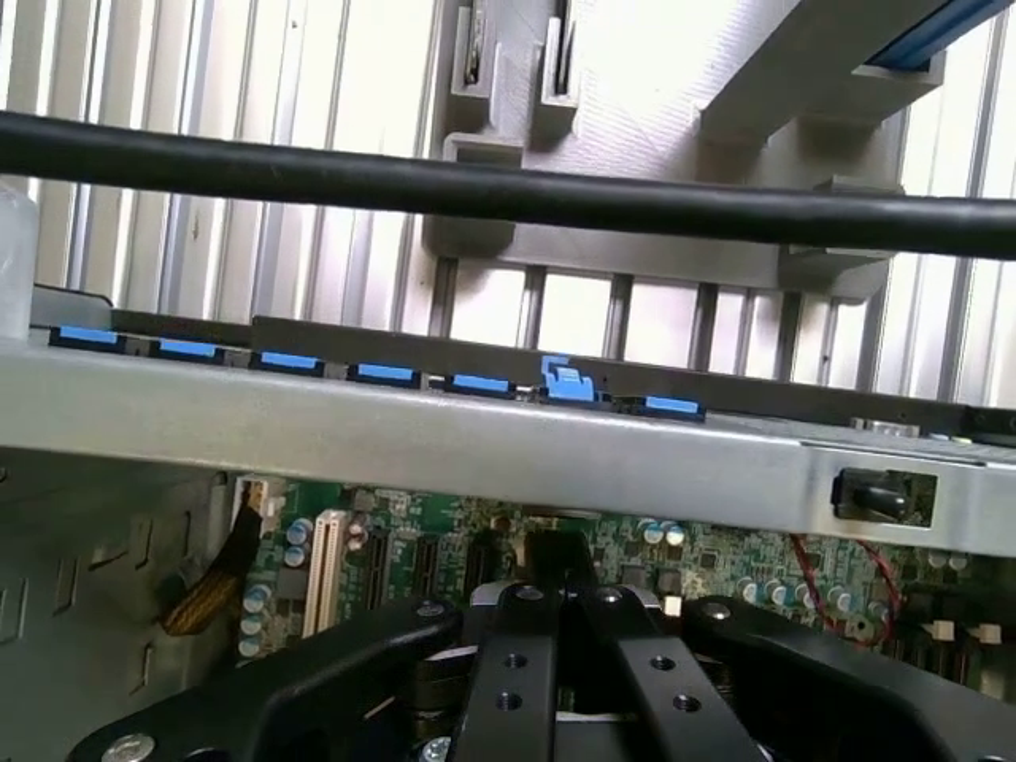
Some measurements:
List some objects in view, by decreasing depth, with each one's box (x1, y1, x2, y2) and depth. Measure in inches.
1. red wire: [791, 535, 902, 648]; 10.6 in
2. green motherboard: [237, 476, 978, 662]; 9.7 in
3. black cable: [160, 505, 262, 637]; 7.6 in
4. blue plastic clip: [541, 356, 595, 403]; 5.6 in
5. blue plastic clip: [645, 397, 702, 416]; 5.2 in
6. blue plastic clip: [451, 375, 510, 394]; 5.1 in
7. blue plastic clip: [356, 364, 414, 383]; 5.1 in
8. blue plastic clip: [260, 352, 319, 371]; 5.0 in
9. blue plastic clip: [159, 340, 217, 359]; 5.0 in
10. blue plastic clip: [57, 327, 119, 346]; 4.9 in

